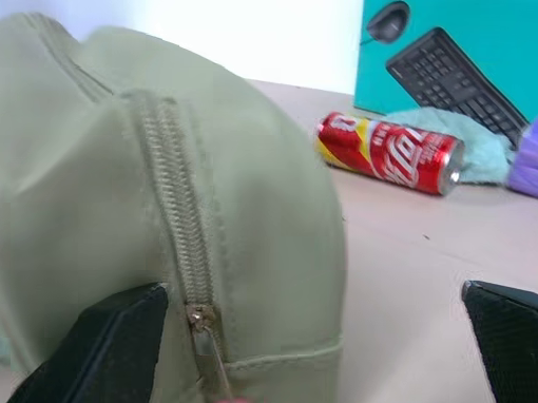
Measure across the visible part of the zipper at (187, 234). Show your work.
Actual size ≈ 8.3 cm
Edges: (150, 93), (230, 399)
Size in pixels = √((230 - 150)² + (399 - 93)²) = 316 px
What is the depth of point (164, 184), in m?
0.09
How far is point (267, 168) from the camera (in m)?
0.10
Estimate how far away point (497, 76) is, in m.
0.48
